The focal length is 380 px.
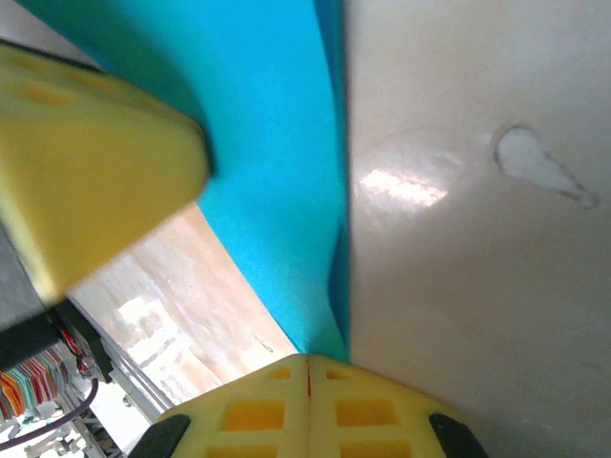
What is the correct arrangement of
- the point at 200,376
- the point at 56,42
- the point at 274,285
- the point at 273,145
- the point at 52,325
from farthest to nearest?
1. the point at 52,325
2. the point at 200,376
3. the point at 56,42
4. the point at 274,285
5. the point at 273,145

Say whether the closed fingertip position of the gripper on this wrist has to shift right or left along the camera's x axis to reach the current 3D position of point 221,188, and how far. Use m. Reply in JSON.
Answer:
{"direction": "left", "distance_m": 0.020}

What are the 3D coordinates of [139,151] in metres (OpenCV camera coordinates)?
(-0.031, -0.015, 0.069)

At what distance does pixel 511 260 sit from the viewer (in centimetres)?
4.9

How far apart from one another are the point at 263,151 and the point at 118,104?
29 millimetres

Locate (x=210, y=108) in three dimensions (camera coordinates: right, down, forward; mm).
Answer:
(-19, -25, 74)

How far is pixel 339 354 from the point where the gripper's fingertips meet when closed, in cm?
1.4

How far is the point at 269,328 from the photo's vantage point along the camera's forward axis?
0.101 metres

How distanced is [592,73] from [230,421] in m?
0.073

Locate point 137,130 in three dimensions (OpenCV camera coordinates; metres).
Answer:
(-0.030, -0.019, 0.067)

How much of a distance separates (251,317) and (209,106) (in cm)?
5.8

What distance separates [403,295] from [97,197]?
2.20 inches

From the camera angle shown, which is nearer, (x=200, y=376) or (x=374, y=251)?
(x=374, y=251)

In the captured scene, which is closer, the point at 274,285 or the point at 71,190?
the point at 71,190

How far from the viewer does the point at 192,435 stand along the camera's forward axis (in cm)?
5.8

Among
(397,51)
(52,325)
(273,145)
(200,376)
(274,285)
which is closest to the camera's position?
(397,51)

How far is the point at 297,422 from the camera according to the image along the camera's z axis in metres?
0.062

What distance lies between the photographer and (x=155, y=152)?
0.071 m

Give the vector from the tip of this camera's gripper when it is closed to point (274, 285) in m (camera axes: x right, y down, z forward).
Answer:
(-0.008, -0.023, -0.006)

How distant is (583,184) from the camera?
0.040 metres

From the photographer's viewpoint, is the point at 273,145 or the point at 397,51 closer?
the point at 397,51

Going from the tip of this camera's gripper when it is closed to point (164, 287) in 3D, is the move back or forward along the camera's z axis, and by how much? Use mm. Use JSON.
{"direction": "forward", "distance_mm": 51}

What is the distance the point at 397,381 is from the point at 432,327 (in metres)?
0.019

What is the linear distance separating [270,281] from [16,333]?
1.161 feet

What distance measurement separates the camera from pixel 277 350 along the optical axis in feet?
0.341

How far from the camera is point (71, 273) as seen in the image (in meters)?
0.066

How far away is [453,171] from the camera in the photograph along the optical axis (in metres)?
0.049
